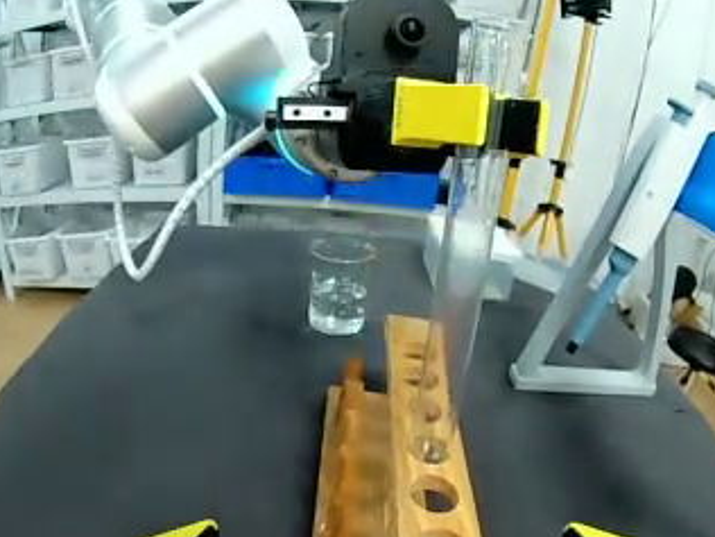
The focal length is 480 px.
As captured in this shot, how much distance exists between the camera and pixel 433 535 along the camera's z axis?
16.7cm

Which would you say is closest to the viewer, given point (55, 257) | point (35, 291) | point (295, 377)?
point (295, 377)

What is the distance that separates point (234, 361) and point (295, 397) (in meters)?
0.08

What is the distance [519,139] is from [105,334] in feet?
1.42

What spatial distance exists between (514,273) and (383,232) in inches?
67.74

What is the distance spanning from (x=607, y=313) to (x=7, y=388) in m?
0.71

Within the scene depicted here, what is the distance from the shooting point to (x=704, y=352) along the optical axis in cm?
143.0

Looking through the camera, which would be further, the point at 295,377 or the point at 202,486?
the point at 295,377

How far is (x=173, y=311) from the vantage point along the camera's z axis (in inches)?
19.44

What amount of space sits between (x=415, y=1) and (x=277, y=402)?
11.96 inches

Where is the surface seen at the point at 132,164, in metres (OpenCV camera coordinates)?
(-1.015, -0.509, 1.975)

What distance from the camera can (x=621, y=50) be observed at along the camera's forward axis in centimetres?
209.0

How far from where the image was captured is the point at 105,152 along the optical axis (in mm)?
1853

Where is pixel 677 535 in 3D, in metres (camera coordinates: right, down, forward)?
(0.232, 0.182, 0.246)

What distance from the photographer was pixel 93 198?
1.89 meters

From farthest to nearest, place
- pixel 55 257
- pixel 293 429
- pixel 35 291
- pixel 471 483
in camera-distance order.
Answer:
pixel 35 291 → pixel 55 257 → pixel 293 429 → pixel 471 483

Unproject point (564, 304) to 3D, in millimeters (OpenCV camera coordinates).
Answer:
(180, 27, 391)

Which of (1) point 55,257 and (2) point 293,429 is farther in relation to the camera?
(1) point 55,257

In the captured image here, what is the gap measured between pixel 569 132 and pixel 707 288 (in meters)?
1.54

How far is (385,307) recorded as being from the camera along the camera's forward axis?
1.793 feet

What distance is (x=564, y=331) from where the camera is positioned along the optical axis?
52.8 centimetres

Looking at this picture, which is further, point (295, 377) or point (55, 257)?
point (55, 257)

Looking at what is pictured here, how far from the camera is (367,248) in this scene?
1.578 ft
